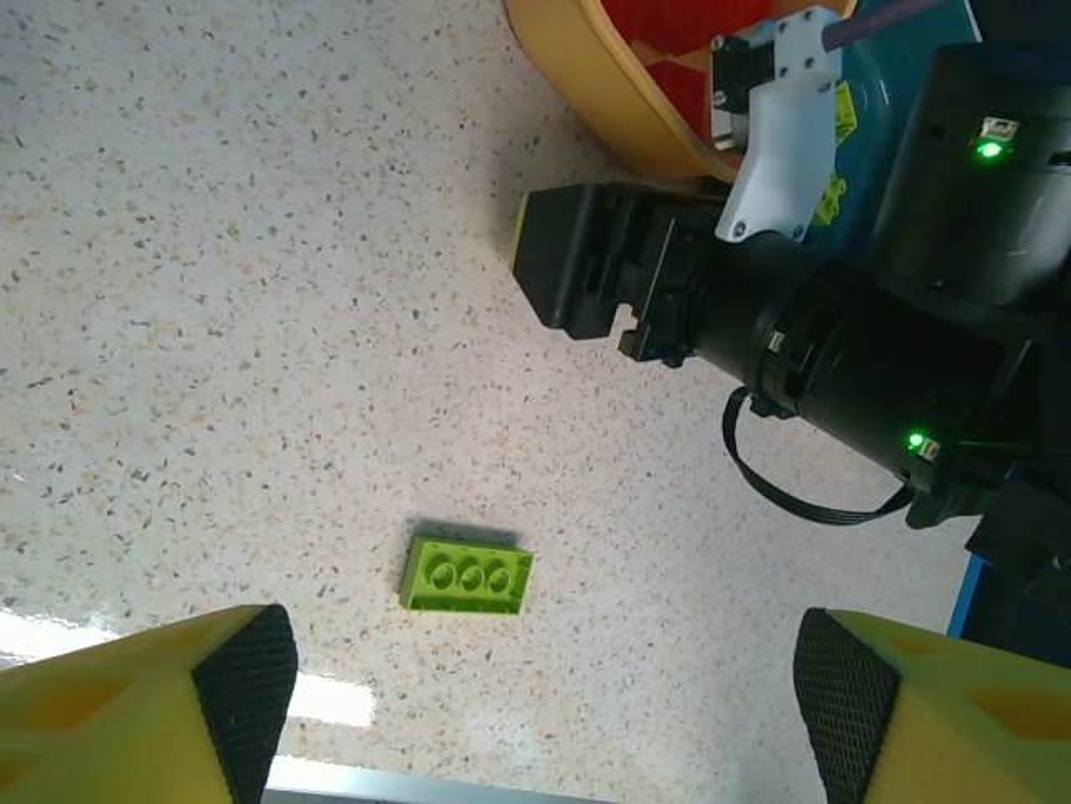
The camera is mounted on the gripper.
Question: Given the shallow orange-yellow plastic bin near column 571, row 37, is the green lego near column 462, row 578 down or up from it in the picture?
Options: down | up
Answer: down

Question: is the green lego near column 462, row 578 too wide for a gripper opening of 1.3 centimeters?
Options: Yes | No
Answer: Yes

